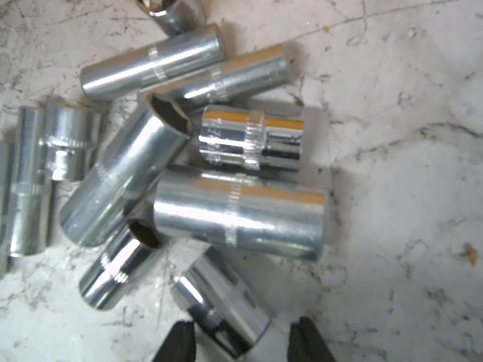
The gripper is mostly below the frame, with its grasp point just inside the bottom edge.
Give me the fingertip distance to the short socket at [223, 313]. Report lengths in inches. 0.4
